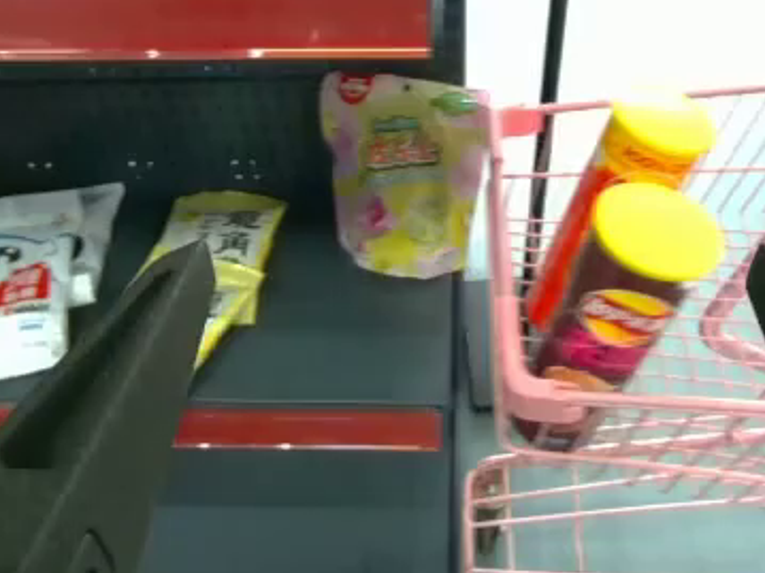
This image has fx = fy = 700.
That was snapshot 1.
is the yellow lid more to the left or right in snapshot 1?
right
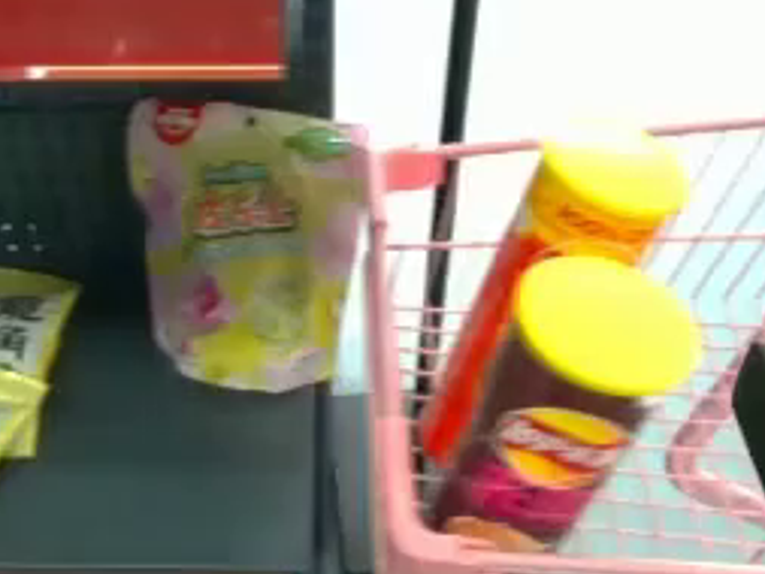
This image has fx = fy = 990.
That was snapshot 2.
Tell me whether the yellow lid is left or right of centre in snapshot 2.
right
